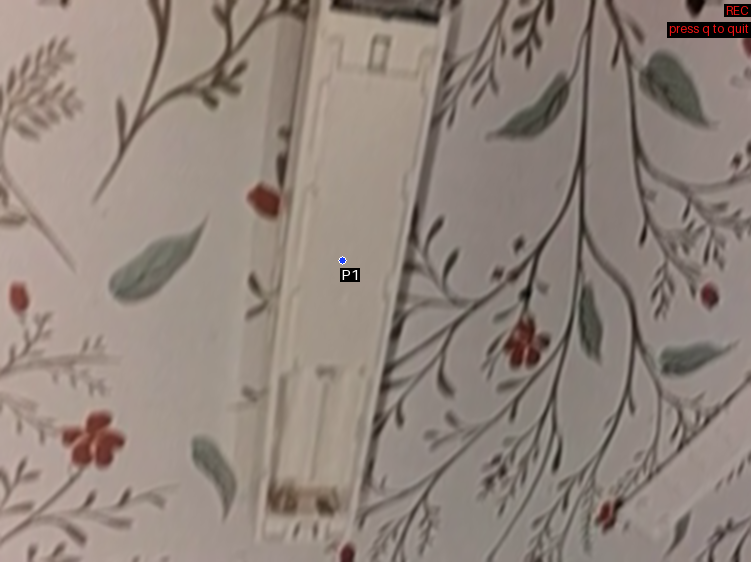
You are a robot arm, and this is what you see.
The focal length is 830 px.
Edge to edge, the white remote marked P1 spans 2.9 cm.
